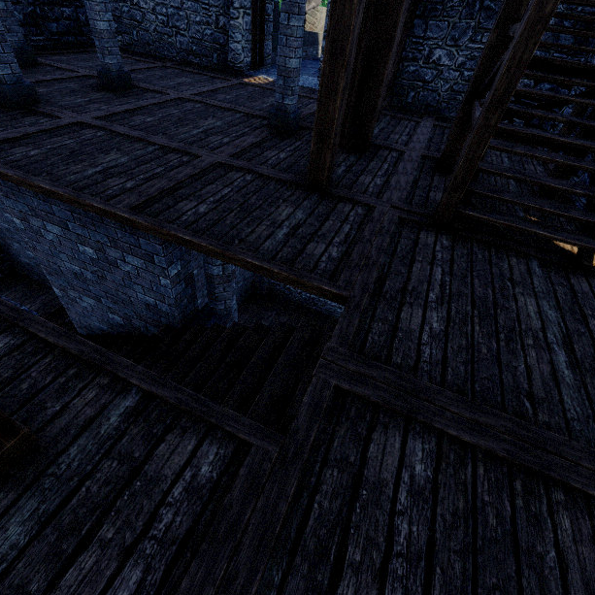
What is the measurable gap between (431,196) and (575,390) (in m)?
3.50

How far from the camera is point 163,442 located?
1.95 meters

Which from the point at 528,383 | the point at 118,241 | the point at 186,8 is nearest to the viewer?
the point at 528,383

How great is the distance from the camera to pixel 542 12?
2.76 metres

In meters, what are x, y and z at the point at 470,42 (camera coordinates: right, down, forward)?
(4.64, -6.87, 8.27)

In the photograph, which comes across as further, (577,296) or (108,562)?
(577,296)

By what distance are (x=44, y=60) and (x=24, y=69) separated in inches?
48.0

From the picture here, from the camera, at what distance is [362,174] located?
547 cm

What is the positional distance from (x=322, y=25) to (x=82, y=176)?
18663 millimetres

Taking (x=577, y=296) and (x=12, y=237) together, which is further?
(x=12, y=237)

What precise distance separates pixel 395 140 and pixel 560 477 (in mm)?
7078

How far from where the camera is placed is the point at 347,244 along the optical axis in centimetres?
379

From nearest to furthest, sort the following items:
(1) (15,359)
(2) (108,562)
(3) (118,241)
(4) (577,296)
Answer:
(2) (108,562)
(1) (15,359)
(4) (577,296)
(3) (118,241)

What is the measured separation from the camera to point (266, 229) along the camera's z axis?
382 cm

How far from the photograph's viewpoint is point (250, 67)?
1115 centimetres

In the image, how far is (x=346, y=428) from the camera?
84.3 inches

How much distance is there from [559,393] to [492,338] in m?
0.63

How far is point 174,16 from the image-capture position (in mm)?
10678

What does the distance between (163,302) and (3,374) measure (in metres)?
2.56

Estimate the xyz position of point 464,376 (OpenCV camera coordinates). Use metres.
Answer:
(1.37, 0.64, 2.57)

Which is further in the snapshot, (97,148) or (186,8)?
(186,8)

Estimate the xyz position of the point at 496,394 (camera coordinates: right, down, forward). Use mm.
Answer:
(1571, 764, 2476)

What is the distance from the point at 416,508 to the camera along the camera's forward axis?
1.85m
